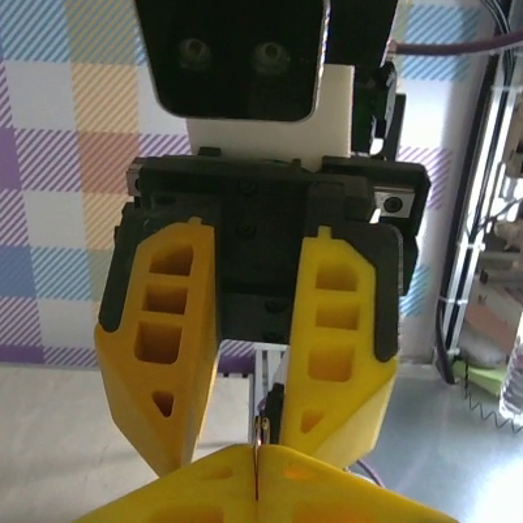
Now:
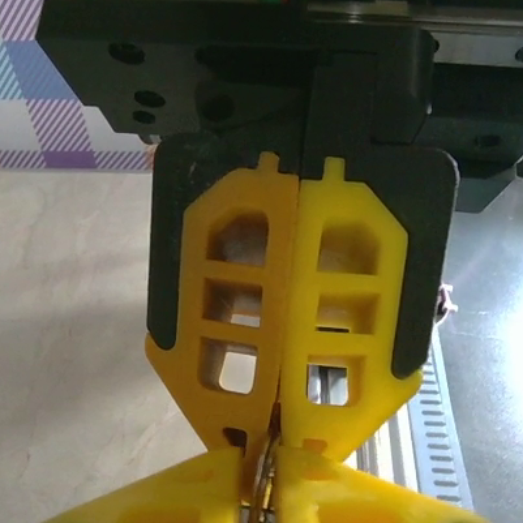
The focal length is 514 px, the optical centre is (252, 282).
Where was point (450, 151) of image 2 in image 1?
moved
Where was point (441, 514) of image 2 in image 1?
on the gripper
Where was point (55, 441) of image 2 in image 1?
out of view
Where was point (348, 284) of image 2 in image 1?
moved
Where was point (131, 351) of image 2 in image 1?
out of view
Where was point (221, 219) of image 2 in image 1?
moved
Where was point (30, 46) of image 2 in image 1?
out of view
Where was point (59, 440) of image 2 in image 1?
out of view
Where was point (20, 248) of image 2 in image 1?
out of view
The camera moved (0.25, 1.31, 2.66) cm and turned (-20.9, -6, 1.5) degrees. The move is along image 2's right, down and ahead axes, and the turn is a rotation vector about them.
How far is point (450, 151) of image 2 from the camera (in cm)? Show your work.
In image 1: it moved, so can't triangulate
Depth ≈ 11.9 cm
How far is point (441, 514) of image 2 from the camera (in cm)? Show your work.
In image 1: it moves with the camera, so can't triangulate
Depth ≈ 6.7 cm
